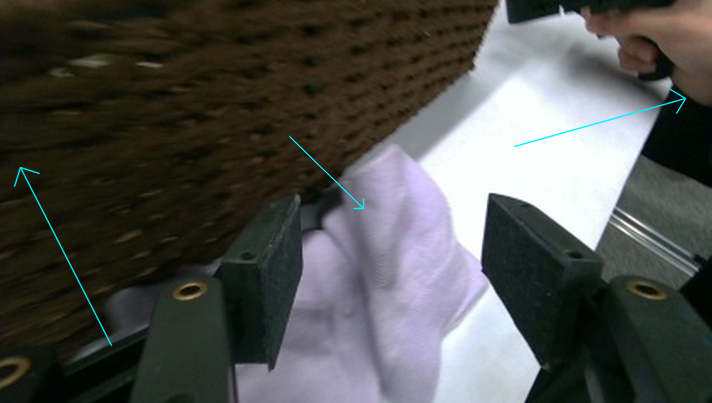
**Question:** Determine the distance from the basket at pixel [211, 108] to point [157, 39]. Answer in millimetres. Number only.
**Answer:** 26

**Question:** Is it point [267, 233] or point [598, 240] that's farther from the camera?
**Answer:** point [598, 240]

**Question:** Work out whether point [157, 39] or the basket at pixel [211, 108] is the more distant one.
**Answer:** basket at pixel [211, 108]

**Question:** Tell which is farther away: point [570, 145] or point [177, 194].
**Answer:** point [570, 145]

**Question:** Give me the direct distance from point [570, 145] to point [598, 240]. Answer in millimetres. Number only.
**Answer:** 81

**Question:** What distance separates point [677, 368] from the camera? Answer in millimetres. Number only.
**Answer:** 49

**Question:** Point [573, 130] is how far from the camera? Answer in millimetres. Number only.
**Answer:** 273

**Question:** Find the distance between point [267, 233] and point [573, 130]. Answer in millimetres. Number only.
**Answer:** 272

